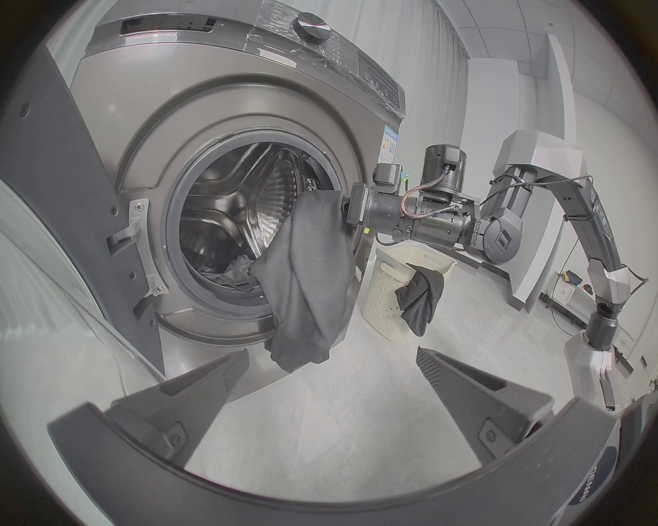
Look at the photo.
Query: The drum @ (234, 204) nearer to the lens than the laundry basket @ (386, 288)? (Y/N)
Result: Y
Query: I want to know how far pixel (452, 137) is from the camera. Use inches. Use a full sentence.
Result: The z-distance from the camera to pixel (452, 137) is 57.7 inches.
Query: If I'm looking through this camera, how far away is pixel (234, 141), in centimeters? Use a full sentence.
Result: Pixel (234, 141) has a depth from the camera of 17.7 centimeters.
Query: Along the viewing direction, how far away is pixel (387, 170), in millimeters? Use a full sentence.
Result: From the viewpoint of this photo, pixel (387, 170) is 202 millimeters away.
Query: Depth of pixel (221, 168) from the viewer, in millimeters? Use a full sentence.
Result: Along the camera's viewing axis, pixel (221, 168) is 400 millimeters out.
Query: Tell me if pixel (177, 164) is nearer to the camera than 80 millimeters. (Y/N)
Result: N
